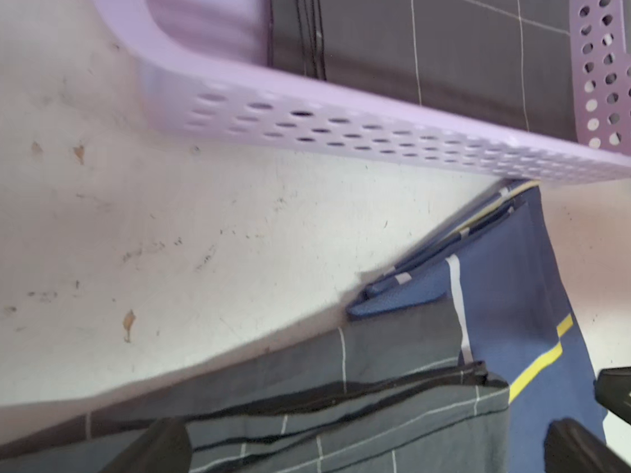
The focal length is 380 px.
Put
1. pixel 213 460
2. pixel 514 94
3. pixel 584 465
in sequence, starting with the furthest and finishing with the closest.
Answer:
pixel 514 94 > pixel 213 460 > pixel 584 465

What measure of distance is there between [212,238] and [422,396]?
12.7 centimetres

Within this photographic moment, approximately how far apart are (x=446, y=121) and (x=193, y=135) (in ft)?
0.339

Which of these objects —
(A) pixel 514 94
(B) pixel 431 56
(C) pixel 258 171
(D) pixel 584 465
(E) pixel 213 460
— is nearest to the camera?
(D) pixel 584 465

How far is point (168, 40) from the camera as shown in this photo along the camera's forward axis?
0.286ft

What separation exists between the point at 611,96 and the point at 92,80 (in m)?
0.333

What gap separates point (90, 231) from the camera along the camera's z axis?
0.151 metres

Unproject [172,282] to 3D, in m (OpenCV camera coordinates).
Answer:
(-0.056, 0.017, 0.162)

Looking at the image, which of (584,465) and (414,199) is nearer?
(584,465)

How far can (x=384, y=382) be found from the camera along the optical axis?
0.626 ft

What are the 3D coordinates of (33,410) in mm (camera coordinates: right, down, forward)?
(-94, 55, 143)

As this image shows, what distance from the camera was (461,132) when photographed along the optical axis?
127 mm

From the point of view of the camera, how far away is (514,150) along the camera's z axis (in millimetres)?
153

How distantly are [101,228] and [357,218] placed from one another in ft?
0.369

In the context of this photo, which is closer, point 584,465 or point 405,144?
point 584,465

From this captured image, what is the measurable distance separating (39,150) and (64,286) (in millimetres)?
46

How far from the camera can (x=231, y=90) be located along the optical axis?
10.2 cm

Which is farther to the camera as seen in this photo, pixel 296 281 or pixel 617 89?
pixel 617 89

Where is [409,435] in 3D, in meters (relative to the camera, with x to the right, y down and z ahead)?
(0.049, 0.096, 0.192)

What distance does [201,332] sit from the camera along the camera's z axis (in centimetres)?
16.6

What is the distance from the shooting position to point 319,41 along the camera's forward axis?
175 mm

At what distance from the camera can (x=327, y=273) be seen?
19.2cm

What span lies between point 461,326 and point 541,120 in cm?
15.1
